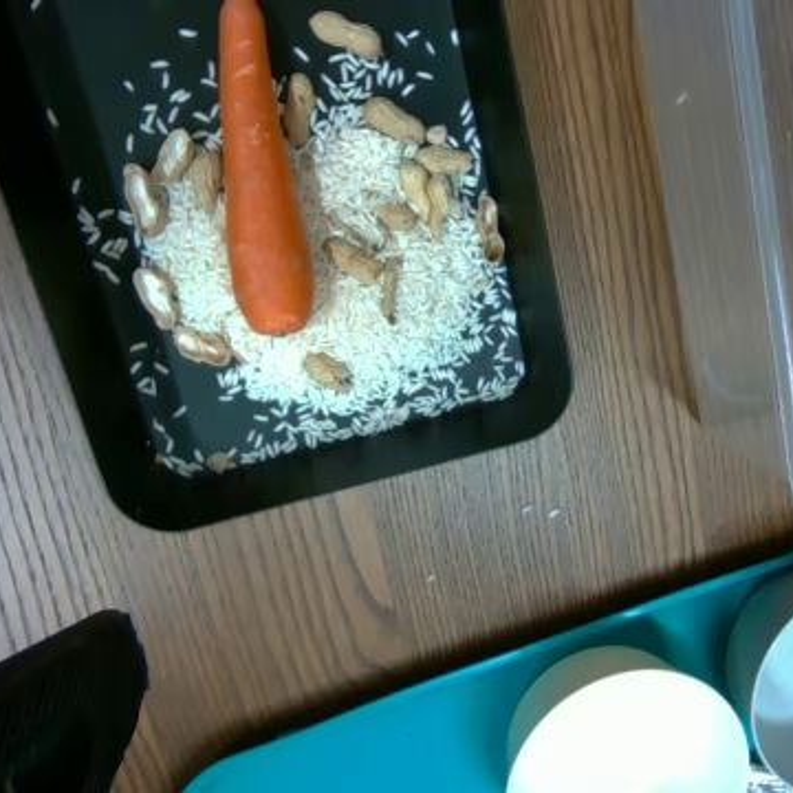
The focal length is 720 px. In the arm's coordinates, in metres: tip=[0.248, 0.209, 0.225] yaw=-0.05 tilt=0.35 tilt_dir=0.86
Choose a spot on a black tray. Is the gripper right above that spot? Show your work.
Black tray: at (25, 64)
Going straight down, the gripper lands at: (368, 382)
Error right in the image ≈ -0.126 m
Error up in the image ≈ 0.123 m
Image right, in the arm's axes = (cos(yaw), sin(yaw)) = (cos(-0.05), sin(-0.05)) = (0.999, -0.050)
Image up, in the arm's axes = (-sin(yaw), cos(yaw)) = (0.050, 0.999)
Move = error right × image right + error up × image up = -0.126 × (0.999, -0.050) + 0.123 × (0.050, 0.999) = (-0.120, 0.129) m
Goal = tip + move = (0.248, 0.209) + (-0.120, 0.129) = (0.128, 0.338) m
Length of the move = √((-0.120)² + 0.129²) = 0.176 m
Lined up (within 0.02 m)? 0.176 ≥ 0.02, so no
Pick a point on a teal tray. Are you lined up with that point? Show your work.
Teal tray: at (421, 741)
Going straight down, the gripper lands at: (368, 382)
Error right in the image ≈ 0.023 m
Error up in the image ≈ -0.181 m
Image right, in the arm's axes = (cos(yaw), sin(yaw)) = (cos(-0.05), sin(-0.05)) = (0.999, -0.050)
Image up, in the arm's axes = (-sin(yaw), cos(yaw)) = (0.050, 0.999)
Move = error right × image right + error up × image up = 0.023 × (0.999, -0.050) + (-0.181) × (0.050, 0.999) = (0.014, -0.182) m
Goal = tip + move = (0.248, 0.209) + (0.014, -0.182) = (0.262, 0.027) m
Length of the move = √(0.014² + (-0.182)²) = 0.183 m
Lined up (within 0.02 m)? 0.183 ≥ 0.02, so no
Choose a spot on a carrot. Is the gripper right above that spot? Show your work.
Carrot: at (269, 250)
Going straight down, the gripper lands at: (368, 382)
Error right in the image ≈ -0.038 m
Error up in the image ≈ 0.055 m
Image right, in the arm's axes = (cos(yaw), sin(yaw)) = (cos(-0.05), sin(-0.05)) = (0.999, -0.050)
Image up, in the arm's axes = (-sin(yaw), cos(yaw)) = (0.050, 0.999)
Move = error right × image right + error up × image up = -0.038 × (0.999, -0.050) + 0.055 × (0.050, 0.999) = (-0.035, 0.057) m
Goal = tip + move = (0.248, 0.209) + (-0.035, 0.057) = (0.213, 0.266) m
Length of the move = √((-0.035)² + 0.057²) = 0.067 m
Lined up (within 0.02 m)? 0.067 ≥ 0.02, so no
